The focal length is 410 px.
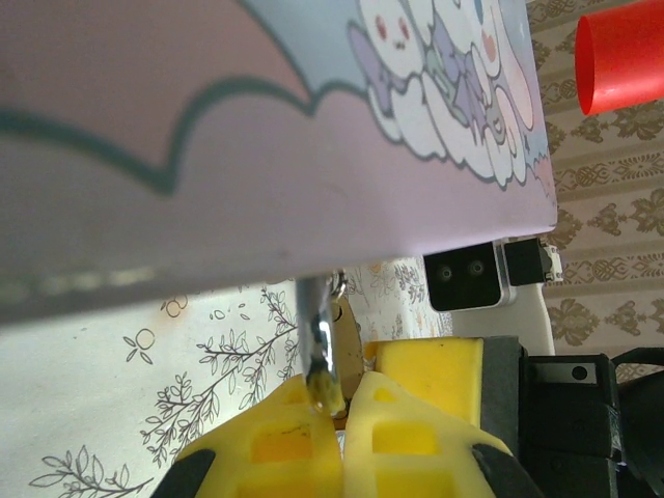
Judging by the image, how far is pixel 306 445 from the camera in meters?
0.069

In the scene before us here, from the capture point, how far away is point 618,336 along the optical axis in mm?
557

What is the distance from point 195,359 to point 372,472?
0.272 ft

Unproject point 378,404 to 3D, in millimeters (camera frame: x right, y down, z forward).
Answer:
(8, 29, 77)

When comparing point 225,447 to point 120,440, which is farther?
point 120,440

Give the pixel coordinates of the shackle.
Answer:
(317, 334)

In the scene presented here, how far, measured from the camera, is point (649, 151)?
0.566m

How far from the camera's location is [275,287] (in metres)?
0.171

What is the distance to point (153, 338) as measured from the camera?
111 mm

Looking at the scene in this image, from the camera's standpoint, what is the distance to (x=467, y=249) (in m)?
0.213

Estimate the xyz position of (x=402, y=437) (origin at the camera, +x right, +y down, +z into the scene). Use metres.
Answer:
(0.012, 0.034, 0.072)

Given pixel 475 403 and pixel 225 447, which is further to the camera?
pixel 475 403

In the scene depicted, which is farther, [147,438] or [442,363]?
[442,363]

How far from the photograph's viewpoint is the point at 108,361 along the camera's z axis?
9.8 centimetres

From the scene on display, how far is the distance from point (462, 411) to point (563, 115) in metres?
0.632

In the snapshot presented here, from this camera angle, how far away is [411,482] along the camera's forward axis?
59mm

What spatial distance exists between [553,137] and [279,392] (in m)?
0.671

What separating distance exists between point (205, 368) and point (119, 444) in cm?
3.4
